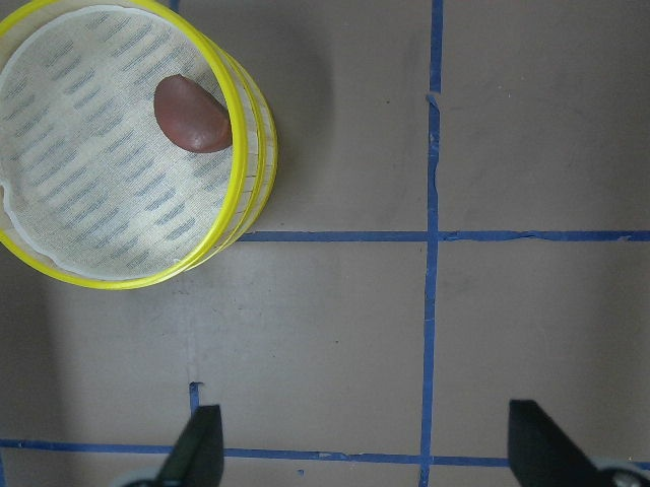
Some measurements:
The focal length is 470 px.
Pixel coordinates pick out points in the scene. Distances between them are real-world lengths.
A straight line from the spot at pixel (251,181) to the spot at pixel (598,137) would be 316 mm long.
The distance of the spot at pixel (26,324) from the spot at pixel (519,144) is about 539 mm.
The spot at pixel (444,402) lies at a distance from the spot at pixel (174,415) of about 289 mm.
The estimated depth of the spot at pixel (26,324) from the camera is 506 mm.
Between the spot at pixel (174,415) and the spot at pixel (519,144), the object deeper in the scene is the spot at pixel (174,415).
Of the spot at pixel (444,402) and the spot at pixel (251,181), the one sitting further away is the spot at pixel (444,402).
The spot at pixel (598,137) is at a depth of 427 mm.
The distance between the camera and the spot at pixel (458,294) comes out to 462 mm.
